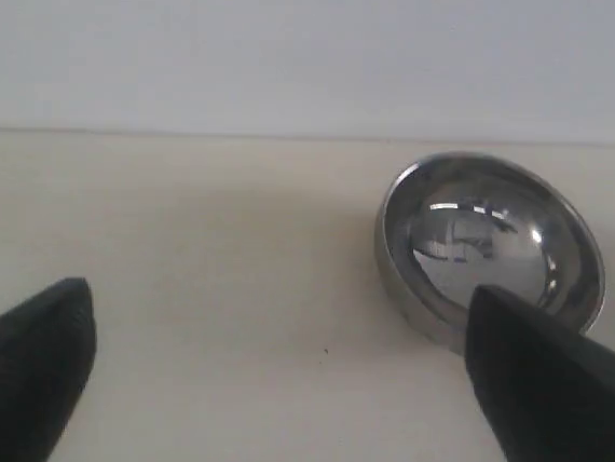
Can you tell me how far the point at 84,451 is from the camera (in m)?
0.29

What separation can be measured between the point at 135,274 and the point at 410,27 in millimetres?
237

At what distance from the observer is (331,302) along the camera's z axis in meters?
0.35

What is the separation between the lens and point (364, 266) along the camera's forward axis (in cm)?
37.2

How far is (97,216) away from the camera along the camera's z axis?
0.36 meters

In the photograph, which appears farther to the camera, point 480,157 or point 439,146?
point 439,146

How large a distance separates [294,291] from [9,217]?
195 millimetres

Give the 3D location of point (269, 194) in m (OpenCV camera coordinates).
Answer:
(-0.028, -0.027, 0.392)

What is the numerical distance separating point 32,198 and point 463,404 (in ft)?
1.02

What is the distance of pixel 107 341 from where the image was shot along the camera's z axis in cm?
31.8

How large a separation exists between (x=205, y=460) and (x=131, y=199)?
0.586ft

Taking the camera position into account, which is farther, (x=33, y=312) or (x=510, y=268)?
(x=510, y=268)

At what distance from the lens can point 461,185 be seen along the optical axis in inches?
13.85

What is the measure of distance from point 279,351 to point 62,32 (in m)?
0.23

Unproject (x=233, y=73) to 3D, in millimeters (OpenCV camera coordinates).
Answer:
(-49, -105, 349)

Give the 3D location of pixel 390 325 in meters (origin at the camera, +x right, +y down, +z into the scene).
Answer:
(0.053, 0.061, 0.352)

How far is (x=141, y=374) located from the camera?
0.31m

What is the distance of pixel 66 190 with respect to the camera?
0.37 metres

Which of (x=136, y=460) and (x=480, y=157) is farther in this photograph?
(x=480, y=157)

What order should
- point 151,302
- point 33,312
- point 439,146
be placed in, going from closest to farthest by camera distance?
point 33,312 < point 151,302 < point 439,146

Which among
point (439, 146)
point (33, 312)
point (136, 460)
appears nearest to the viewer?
point (33, 312)

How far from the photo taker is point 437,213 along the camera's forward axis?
0.35 metres

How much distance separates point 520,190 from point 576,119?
137 mm
